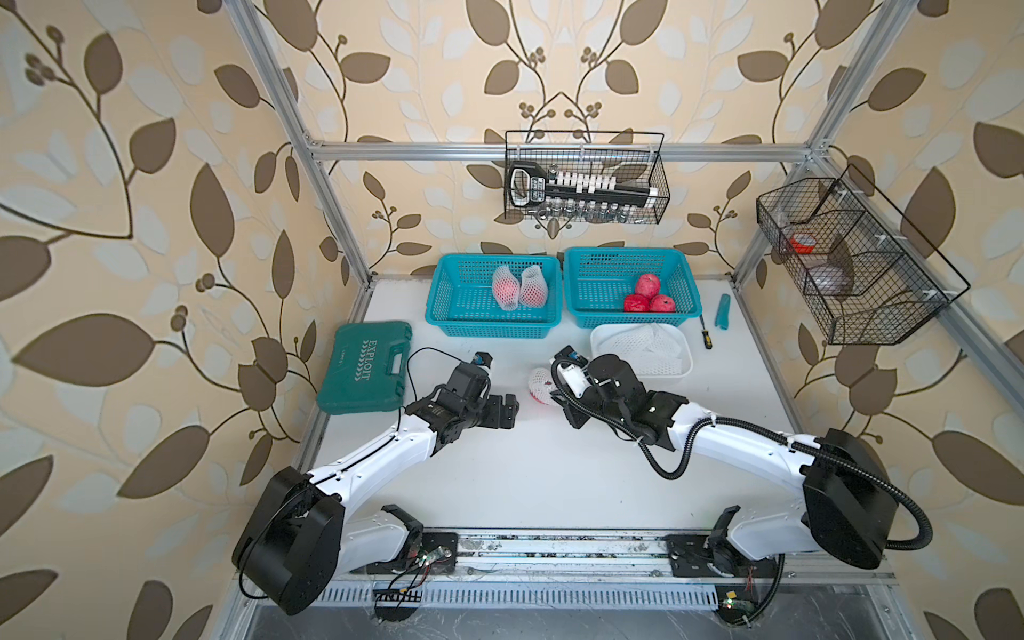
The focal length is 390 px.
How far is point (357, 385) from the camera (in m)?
0.943
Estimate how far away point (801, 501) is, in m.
0.462
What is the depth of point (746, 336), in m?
1.088
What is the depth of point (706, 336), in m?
1.078
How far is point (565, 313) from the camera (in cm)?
102.4
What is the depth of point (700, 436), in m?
0.543
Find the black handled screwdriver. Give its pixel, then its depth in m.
(708, 342), 1.062 m
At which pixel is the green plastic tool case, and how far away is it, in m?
(367, 369), 0.965 m
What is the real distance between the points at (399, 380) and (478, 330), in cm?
23.0
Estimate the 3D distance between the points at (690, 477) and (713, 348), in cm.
43.5
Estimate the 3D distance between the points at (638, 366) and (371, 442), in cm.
66.2
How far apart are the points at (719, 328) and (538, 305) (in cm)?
50.9
